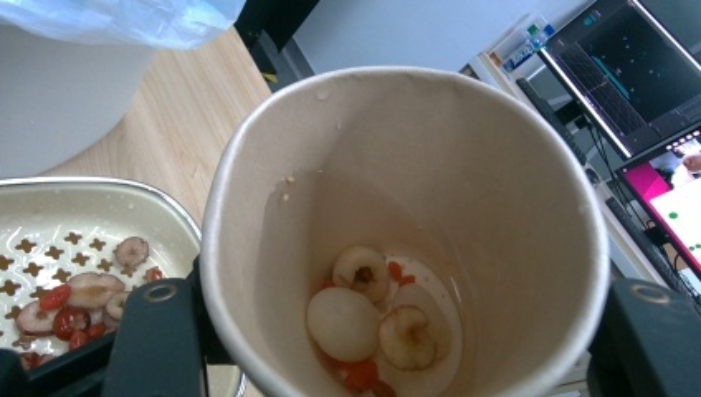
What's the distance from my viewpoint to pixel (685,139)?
Roughly 1297 mm from the viewpoint.
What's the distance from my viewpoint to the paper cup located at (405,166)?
Roughly 120 mm from the viewpoint.
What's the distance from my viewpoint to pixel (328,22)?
Roughly 1661 mm from the viewpoint.
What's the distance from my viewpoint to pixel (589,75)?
Roughly 1469 mm from the viewpoint.
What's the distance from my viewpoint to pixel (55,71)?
Roughly 207 mm from the viewpoint.
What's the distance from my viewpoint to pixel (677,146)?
Roughly 1312 mm from the viewpoint.
